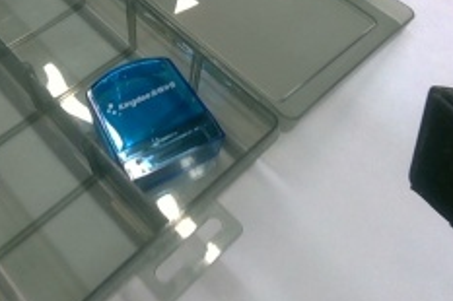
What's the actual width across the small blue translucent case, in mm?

49 mm

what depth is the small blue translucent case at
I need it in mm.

196 mm

